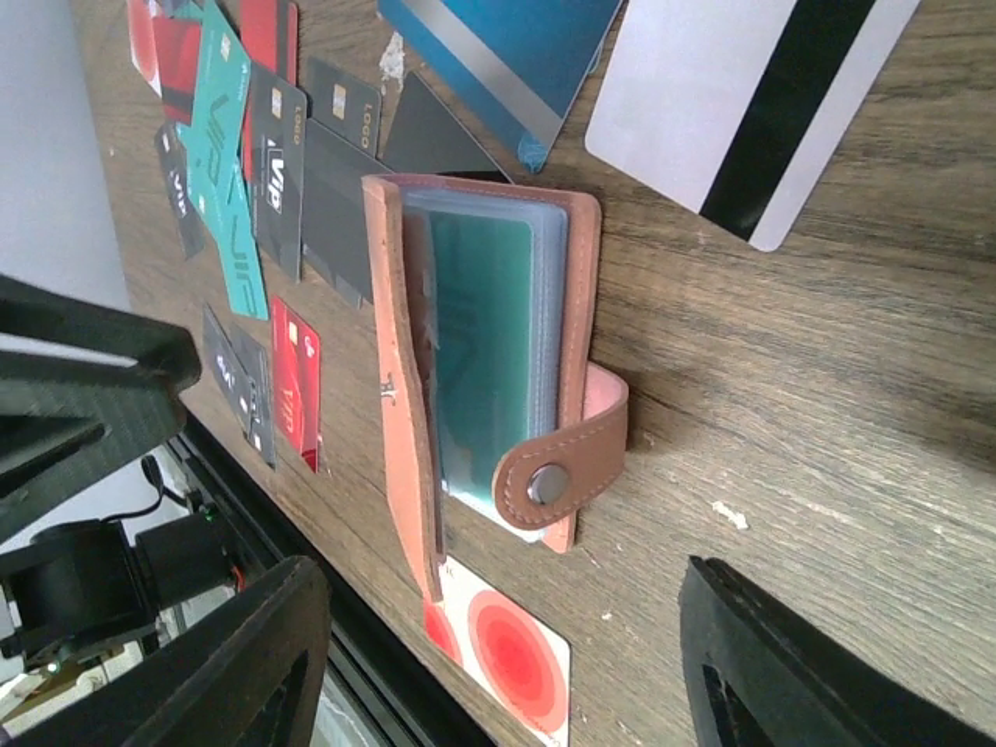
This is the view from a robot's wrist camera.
If the camera moved only as far as the blue VIP card at pixel [517, 58] is away, would it still fall short of the red card at pixel [296, 341]?
Yes
Starting above the blue VIP card at pixel [517, 58], does the gripper need to move left in the image to reach the red card at pixel [296, 341]?
Yes
If the camera's near clipping plane were pushed steadily outward, which of the blue VIP card at pixel [517, 58] or the red card at pixel [296, 341] would get clipped first?
The blue VIP card
If the camera were centred on the blue VIP card at pixel [517, 58] and should pan to centre the red card at pixel [296, 341], which pan direction would be an error, left or right?
Right
Reading the picture as a north-up map, is the red card at pixel [296, 341] further north than the blue VIP card at pixel [517, 58]?
No
